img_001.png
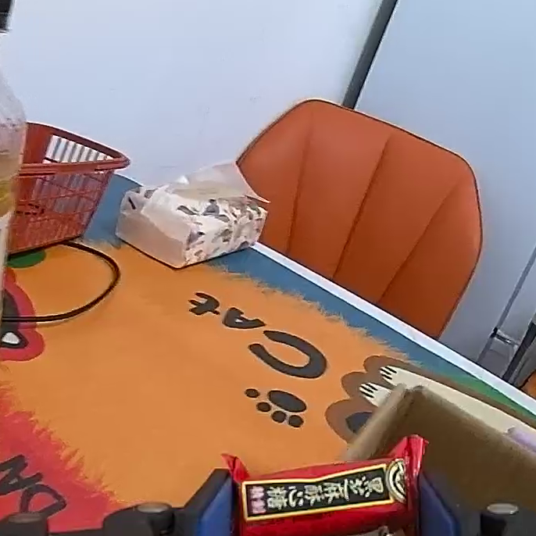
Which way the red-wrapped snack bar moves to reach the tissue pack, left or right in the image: left.
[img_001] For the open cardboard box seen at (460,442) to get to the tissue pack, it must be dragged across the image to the left.
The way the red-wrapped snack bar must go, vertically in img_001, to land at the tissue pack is up.
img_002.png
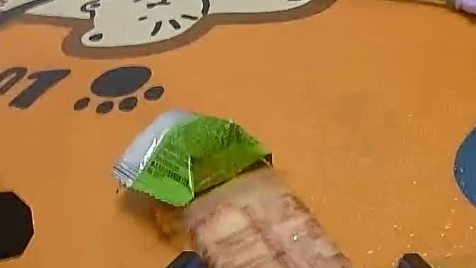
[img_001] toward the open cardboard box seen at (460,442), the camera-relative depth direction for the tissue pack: closer
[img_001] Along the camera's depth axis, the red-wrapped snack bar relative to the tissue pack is closer.
